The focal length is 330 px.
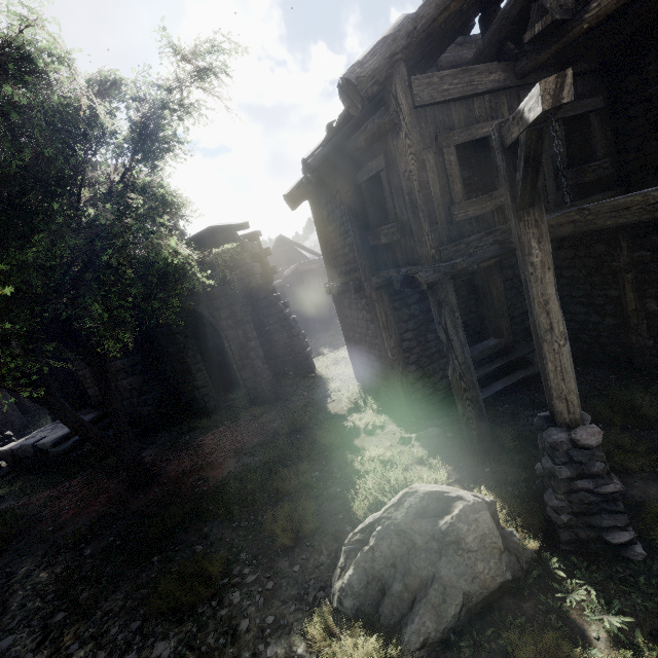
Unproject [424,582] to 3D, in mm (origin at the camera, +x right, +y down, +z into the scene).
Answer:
(1066, 2842, 3689)

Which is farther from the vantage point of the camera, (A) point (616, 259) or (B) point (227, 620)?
(A) point (616, 259)

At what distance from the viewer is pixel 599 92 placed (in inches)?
250

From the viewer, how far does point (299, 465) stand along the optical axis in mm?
7578

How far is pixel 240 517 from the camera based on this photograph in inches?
248

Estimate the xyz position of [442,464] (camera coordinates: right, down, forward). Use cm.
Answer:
(214, 255, 621)

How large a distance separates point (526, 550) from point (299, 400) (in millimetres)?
8567

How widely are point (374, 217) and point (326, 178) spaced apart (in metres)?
1.88

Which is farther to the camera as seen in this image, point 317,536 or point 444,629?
point 317,536

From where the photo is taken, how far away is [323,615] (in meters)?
3.85

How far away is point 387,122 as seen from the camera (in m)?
5.42

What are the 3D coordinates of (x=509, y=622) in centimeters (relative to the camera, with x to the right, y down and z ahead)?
(191, 310, 348)

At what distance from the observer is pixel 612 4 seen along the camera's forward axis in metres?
4.28

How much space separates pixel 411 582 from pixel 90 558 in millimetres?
6178

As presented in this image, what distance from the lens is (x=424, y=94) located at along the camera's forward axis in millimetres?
5211

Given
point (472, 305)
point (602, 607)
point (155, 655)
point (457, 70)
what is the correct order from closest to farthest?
point (602, 607) < point (155, 655) < point (457, 70) < point (472, 305)

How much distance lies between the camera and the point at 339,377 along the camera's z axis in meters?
13.5

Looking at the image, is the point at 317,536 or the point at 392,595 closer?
the point at 392,595

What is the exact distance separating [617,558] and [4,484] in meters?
16.5

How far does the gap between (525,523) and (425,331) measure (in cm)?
461

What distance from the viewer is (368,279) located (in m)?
7.73

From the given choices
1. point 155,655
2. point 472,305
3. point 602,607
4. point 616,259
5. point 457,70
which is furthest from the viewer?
point 472,305

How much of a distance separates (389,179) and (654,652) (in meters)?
6.74
